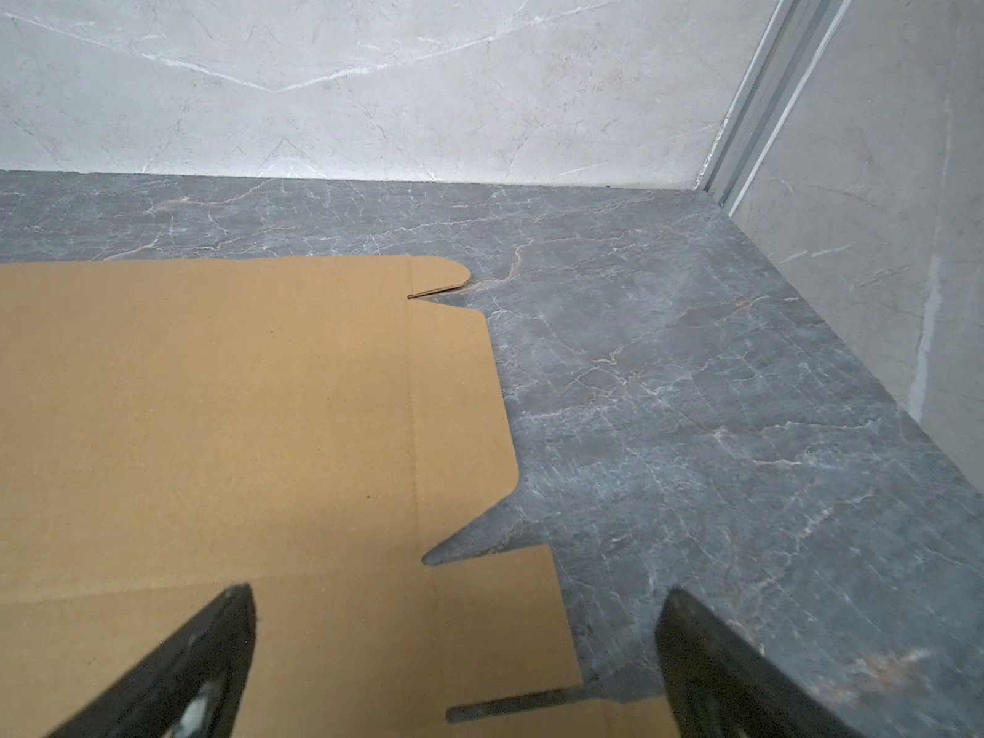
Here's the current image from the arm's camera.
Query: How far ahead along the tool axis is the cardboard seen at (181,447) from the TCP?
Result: Roughly 0.100 meters.
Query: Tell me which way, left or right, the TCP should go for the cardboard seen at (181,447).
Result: Left for the cardboard seen at (181,447).
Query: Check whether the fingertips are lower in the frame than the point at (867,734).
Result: No.
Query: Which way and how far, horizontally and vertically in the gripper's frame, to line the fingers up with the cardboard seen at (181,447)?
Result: Move 0.137 meters to the left and 0.033 meters down.
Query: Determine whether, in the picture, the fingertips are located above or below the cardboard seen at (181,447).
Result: In the picture, the fingertips are below the cardboard seen at (181,447).
